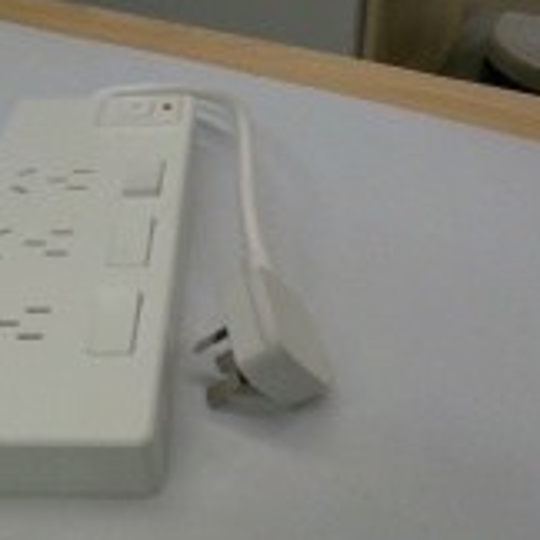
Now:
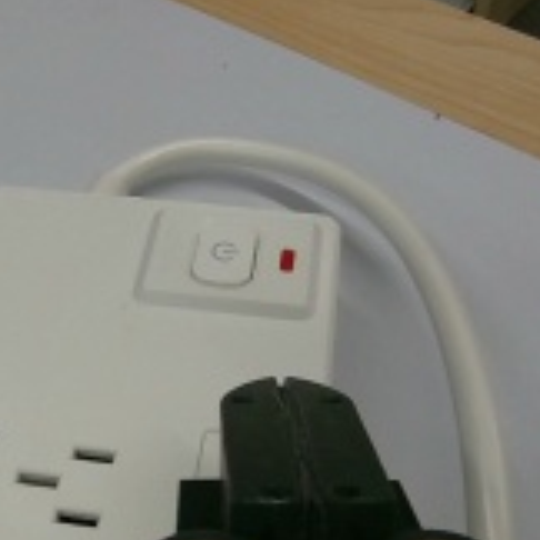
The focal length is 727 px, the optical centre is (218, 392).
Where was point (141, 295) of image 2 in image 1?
[98, 124]
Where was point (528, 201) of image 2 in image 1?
[303, 103]
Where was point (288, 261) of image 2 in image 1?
[168, 107]
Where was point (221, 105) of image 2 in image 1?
[136, 81]
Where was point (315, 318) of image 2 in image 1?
[181, 125]
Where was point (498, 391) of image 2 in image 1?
[283, 169]
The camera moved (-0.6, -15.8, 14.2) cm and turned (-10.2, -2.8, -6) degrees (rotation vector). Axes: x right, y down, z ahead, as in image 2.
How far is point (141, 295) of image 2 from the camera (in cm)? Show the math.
Same point in image 1: (98, 124)
Lens distortion: small
Corrected for the turn = (98, 124) rotated by (10.2, 2.8, 6) degrees = (163, -43)
Disparity in y = -43 - 295 = -338 px
Pixels from centre = -43 - 392 = -435 px
Depth = (focal length * move down - pixels from centre * move ahead) / disparity = (727 * (-15.8) - (-435) * 14.2) / (-338) = (-11486.6 - (-6177)) / (-338) = -5309.6 / (-338) = 15.7 cm
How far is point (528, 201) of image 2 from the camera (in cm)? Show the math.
Same point in image 1: (303, 103)
Lens distortion: small
Corrected for the turn = (303, 103) rotated by (10.2, 2.8, 6) degrees = (389, -49)
Disparity in y = -49 - 201 = -250 px
Pixels from centre = -49 - 392 = -441 px
Depth = (focal length * move down - pixels from centre * move ahead) / disparity = (727 * (-15.8) - (-441) * 14.2) / (-250) = (-11486.6 - (-6262.2)) / (-250) = -5224.4 / (-250) = 20.9 cm
